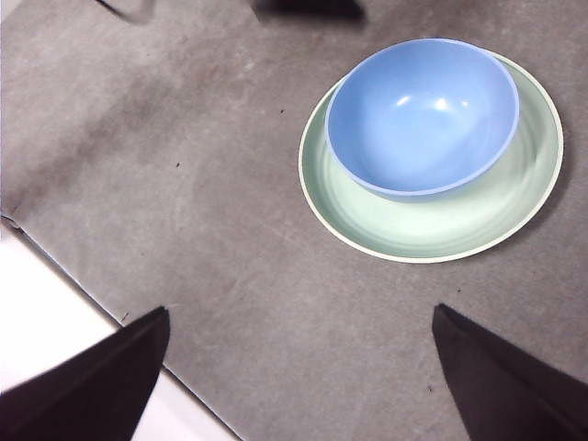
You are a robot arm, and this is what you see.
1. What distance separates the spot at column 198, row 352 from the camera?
344 mm.
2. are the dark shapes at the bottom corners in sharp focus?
No, they're blurry
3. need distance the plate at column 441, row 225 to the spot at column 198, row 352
221 mm.
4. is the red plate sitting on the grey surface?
The plate is pale green, not red
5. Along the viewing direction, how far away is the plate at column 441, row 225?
321 mm.
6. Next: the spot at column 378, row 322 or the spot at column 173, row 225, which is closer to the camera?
The spot at column 378, row 322.
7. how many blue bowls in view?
There is one blue bowl.
